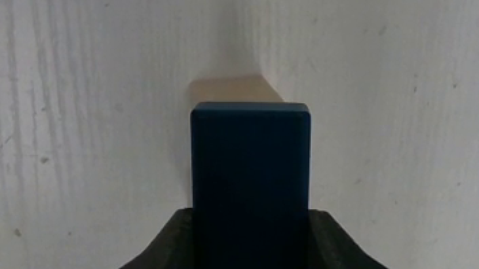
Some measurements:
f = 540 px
If the dark blue block at [250, 177] were perfectly sharp in this shot, would any blur on the plain tan block at [238, 88] come from it being in front of the focus or behind the focus? -> Behind the focus
Subtracting the camera distance of the dark blue block at [250, 177] from that of the plain tan block at [238, 88], is the result negative or positive? -> Positive
